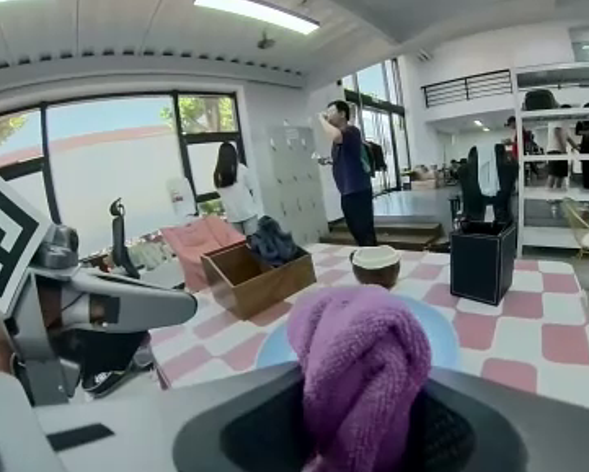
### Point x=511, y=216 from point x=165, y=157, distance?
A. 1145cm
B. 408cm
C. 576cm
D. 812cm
B

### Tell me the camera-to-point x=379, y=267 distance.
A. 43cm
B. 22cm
A

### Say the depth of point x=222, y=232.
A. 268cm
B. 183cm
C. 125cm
A

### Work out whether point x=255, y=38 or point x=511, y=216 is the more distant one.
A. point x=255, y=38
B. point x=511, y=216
A

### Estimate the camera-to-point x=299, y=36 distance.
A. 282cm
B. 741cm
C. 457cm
A

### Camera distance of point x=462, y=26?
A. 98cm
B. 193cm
B

